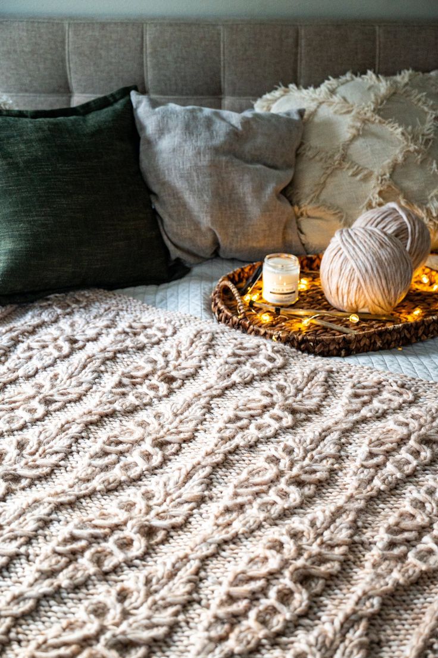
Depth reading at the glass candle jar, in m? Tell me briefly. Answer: It's about 1.69m away.
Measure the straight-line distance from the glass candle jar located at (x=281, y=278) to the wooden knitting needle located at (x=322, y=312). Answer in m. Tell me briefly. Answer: They're about 0.10m apart.
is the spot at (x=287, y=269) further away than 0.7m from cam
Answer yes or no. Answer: yes
